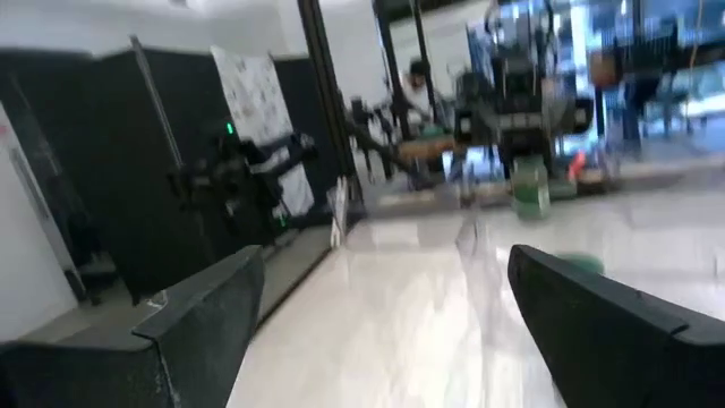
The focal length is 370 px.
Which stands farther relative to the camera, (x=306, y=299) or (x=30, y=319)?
(x=30, y=319)

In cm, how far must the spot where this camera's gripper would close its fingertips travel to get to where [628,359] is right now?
5.8

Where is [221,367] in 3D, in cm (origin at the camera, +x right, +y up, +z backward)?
(-3.1, -3.6, -8.1)

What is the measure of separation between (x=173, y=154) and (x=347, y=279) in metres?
1.733

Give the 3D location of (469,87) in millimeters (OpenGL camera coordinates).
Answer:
(171, 180, -578)

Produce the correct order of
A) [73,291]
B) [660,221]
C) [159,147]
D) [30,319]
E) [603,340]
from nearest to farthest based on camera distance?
1. [603,340]
2. [660,221]
3. [159,147]
4. [30,319]
5. [73,291]

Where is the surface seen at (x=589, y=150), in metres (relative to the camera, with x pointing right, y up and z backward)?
(0.431, 0.099, -0.690)

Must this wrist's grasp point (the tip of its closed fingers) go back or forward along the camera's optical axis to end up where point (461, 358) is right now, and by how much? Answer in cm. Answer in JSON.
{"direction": "forward", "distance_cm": 24.8}

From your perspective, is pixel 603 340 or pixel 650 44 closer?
pixel 603 340

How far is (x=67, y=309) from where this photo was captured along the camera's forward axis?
262.9 centimetres

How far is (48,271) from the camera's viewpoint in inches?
100.00

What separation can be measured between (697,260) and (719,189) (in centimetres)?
25.0

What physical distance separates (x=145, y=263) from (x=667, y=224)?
2.454 meters

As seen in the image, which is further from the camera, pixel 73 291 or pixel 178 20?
pixel 178 20

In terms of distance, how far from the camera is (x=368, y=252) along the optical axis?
66.9cm

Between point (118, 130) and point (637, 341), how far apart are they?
93.54 inches

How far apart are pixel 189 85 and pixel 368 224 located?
5.938ft

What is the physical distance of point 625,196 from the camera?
2.055 feet

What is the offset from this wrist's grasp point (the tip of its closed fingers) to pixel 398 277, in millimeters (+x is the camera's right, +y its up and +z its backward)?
(45, -92, -440)

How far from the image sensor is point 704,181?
1.952 feet

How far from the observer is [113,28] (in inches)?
108.60

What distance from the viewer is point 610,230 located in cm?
52.6

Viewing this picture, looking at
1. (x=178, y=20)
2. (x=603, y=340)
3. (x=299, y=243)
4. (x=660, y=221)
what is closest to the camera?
(x=603, y=340)

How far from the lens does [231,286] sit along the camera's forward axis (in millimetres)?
84

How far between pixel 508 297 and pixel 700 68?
339.8 cm

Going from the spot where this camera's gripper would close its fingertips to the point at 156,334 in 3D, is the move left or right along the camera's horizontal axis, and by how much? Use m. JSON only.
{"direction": "left", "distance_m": 0.044}

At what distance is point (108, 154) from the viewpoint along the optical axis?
2.028 m
